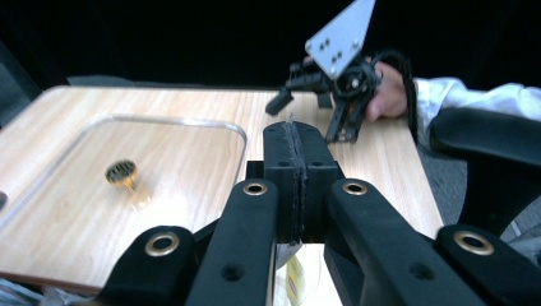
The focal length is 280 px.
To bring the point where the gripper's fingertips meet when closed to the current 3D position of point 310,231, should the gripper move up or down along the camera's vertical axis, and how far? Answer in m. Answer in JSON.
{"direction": "down", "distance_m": 0.024}

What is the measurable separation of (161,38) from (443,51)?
43.13 inches

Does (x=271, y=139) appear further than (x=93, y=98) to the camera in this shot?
No

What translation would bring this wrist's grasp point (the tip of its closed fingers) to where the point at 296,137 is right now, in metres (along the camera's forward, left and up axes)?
(0.005, -0.001, 0.009)

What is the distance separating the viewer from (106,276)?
26.5cm

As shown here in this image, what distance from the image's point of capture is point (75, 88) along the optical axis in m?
0.492

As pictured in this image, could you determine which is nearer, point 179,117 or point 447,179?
point 179,117

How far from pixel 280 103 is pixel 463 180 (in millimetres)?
1087

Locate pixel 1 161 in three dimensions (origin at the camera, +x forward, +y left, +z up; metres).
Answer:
(0.375, 0.366, -0.011)

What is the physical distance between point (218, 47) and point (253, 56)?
5.65 inches

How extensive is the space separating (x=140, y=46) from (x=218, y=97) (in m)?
0.934

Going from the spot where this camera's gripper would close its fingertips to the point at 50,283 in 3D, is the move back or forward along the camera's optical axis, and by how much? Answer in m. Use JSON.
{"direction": "forward", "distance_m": 0.090}

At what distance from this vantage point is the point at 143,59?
1.221 m

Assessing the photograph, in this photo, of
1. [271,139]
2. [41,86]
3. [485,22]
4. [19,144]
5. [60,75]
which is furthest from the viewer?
[60,75]

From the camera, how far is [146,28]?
3.646 feet

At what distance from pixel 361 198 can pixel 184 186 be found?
0.292 meters

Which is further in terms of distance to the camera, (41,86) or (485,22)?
(41,86)

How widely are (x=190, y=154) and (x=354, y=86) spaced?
0.223 metres

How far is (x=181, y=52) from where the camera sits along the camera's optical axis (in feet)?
3.829

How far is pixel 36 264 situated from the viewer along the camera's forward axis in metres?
0.275

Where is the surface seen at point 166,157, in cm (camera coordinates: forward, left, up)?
(36.8, 13.9, -0.5)

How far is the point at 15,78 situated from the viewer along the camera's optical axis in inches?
45.18

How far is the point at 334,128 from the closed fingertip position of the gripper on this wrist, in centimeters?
22.3

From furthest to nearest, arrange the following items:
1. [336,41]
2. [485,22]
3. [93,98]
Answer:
1. [485,22]
2. [93,98]
3. [336,41]

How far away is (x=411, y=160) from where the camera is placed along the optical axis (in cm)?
35.2

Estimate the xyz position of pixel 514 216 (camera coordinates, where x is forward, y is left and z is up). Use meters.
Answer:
(0.392, -0.348, -0.090)

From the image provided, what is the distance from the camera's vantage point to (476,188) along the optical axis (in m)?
0.375
